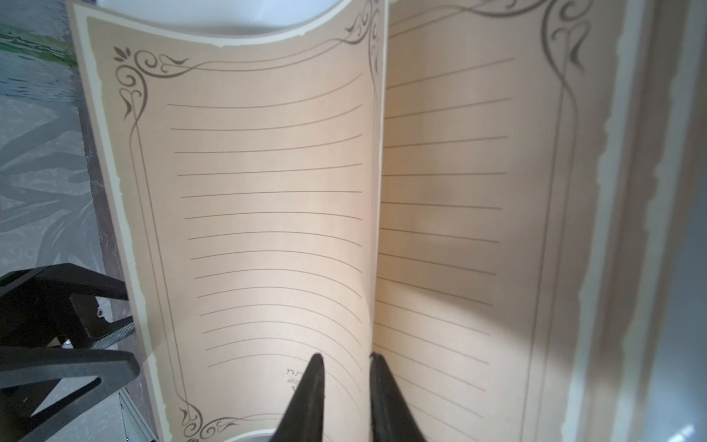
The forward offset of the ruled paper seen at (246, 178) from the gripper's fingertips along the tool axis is 7cm.
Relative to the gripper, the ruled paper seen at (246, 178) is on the left.
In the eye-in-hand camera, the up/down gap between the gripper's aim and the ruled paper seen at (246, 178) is 5cm up.
